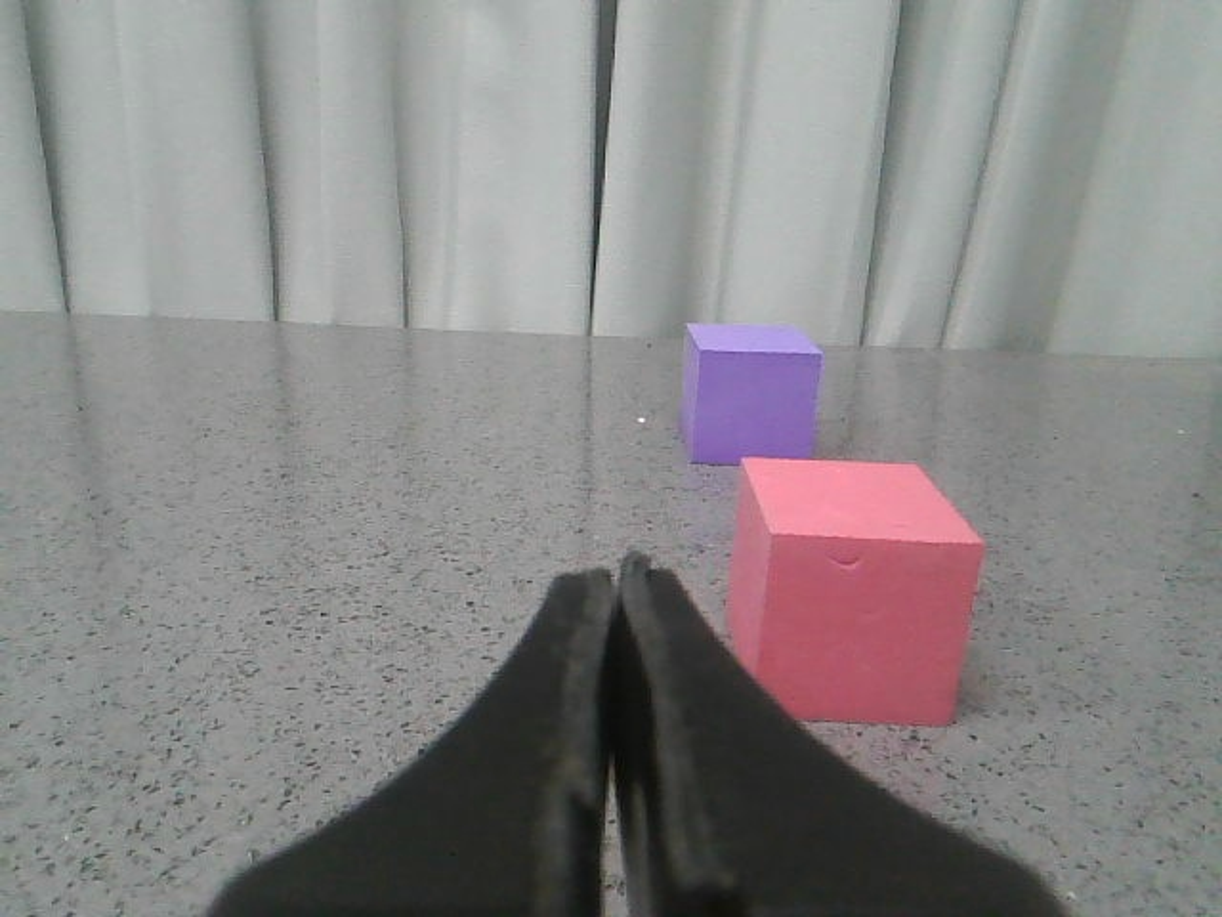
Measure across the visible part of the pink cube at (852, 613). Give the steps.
True span ~ 8.1 cm
Endpoints: (845, 720), (863, 463)
Span in the image = sqrt((863 - 845)**2 + (720 - 463)**2) = 258 px
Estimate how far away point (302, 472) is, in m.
0.442
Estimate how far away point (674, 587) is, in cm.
11.1
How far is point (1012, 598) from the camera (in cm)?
35.7
